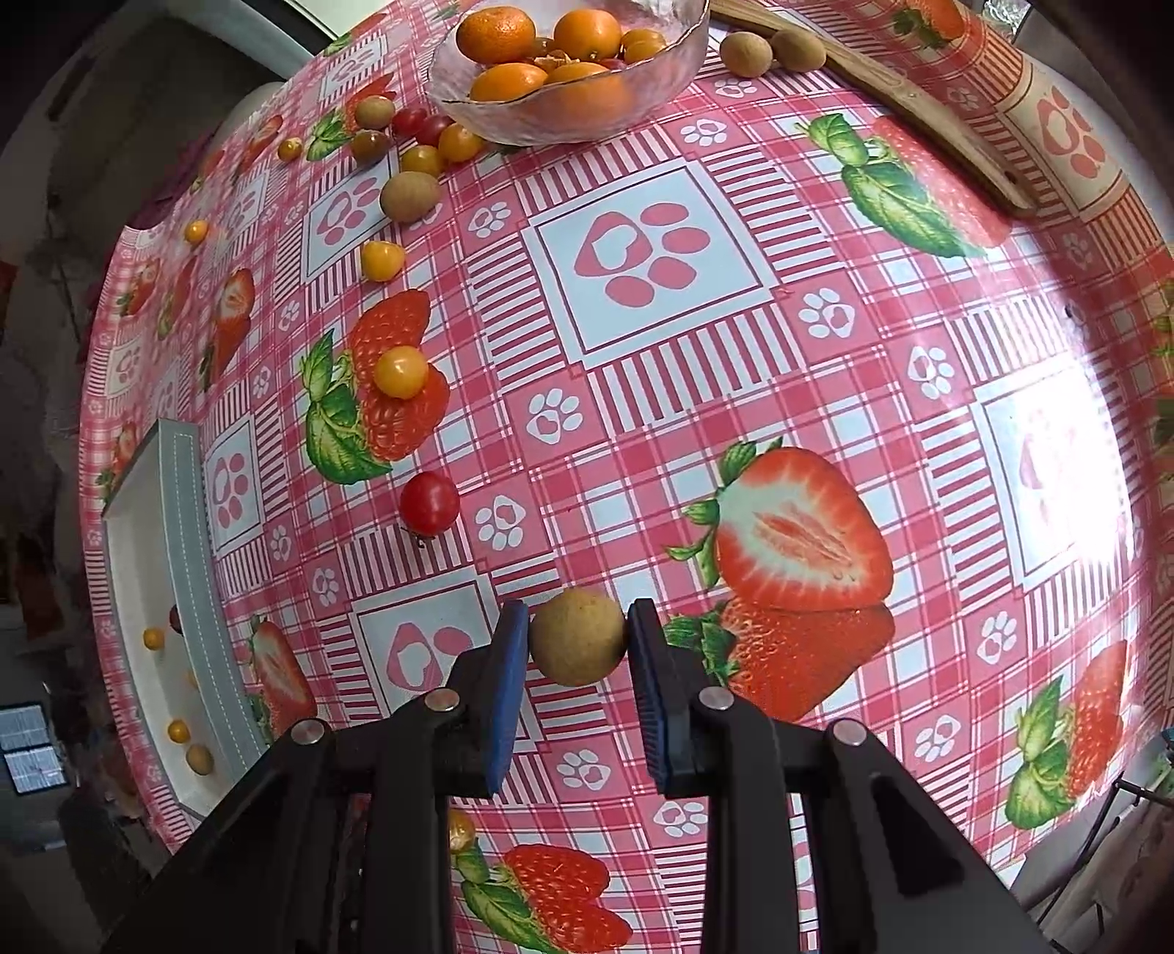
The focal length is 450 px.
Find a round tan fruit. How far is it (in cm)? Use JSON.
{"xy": [577, 630], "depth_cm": 11.2}
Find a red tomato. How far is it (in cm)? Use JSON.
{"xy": [430, 501], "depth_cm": 14.6}
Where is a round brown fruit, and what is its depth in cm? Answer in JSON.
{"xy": [409, 197], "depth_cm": 15.6}
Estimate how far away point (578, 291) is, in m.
0.149
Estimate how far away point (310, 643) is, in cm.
18.8
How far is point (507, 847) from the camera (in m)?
0.153
